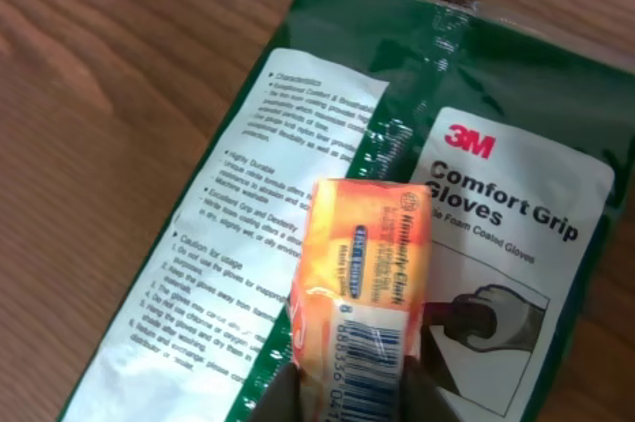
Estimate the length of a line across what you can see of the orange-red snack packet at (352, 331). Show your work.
True size ≈ 2.5 cm
Edge pixels: (293, 325), (417, 339)
Size in the image = √((417 − 293)² + (339 − 325)²) = 125 px
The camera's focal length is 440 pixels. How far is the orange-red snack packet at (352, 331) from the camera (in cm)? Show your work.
Distance = focal length × true size ÷ size in the image = 440 × 2.5 ÷ 125 = 8.8 cm
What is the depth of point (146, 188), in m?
0.168
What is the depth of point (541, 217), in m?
0.138
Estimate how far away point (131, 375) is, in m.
0.140
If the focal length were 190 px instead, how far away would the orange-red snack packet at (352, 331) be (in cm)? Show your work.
Distance = focal length × true size ÷ size in the image = 190 × 2.5 ÷ 125 = 3.8 cm
